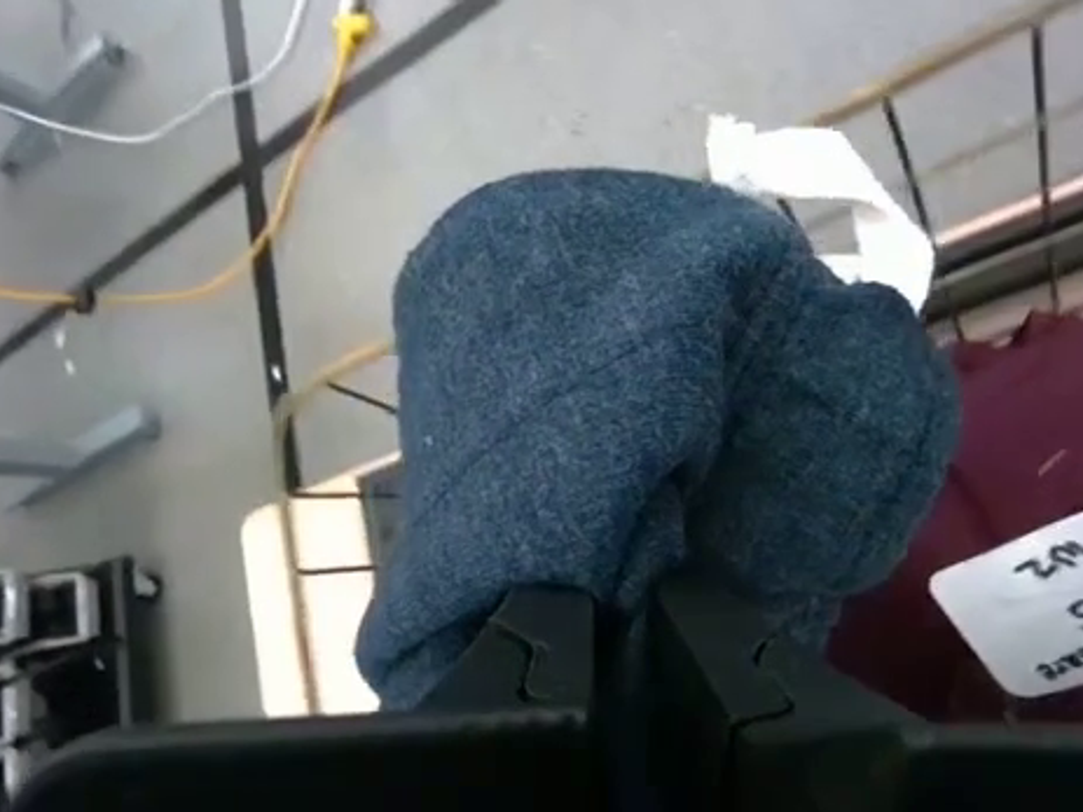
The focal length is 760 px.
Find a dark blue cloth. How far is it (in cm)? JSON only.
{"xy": [578, 551], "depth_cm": 8.6}
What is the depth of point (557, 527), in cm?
8.7
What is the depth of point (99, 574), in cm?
174.9
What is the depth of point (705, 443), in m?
0.093
